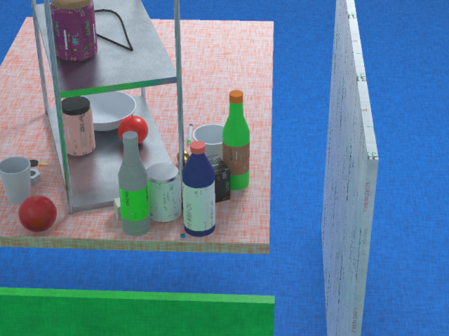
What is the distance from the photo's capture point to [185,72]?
2.587 m

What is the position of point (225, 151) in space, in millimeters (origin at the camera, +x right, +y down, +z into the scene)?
(2, -36, 2074)

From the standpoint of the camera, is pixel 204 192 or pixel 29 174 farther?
pixel 29 174

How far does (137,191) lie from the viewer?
1918mm

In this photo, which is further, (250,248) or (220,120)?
(220,120)

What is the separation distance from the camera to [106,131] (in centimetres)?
230.1

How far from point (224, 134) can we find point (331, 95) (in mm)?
951

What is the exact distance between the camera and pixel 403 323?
2896mm

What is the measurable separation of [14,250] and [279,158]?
1084mm

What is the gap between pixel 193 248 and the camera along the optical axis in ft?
6.476

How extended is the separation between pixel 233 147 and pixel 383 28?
276.9 centimetres

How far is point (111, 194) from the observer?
6.823 ft

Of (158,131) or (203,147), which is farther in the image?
(158,131)

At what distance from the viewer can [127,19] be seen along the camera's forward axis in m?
2.170

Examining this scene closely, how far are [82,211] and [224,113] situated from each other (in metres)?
0.521

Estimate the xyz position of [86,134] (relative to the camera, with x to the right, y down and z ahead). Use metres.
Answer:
(-0.317, -0.078, 2.181)

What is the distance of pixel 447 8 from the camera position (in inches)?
190.45
